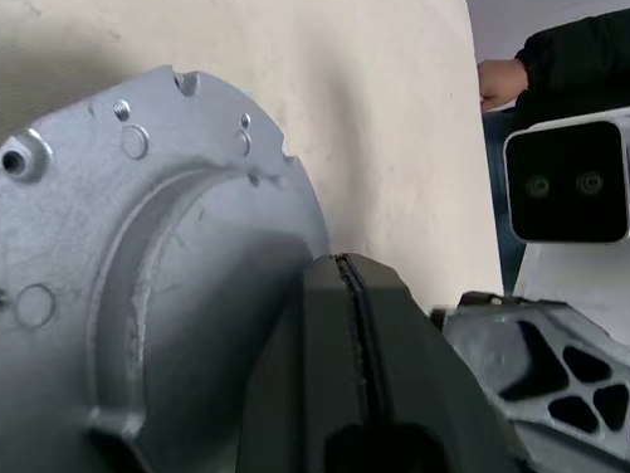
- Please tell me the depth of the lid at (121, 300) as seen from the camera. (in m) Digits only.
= 0.067
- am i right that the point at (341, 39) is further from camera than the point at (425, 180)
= No
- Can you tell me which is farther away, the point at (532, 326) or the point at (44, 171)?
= point at (532, 326)
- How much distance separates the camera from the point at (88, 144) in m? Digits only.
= 0.069
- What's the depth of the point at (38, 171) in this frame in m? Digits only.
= 0.063
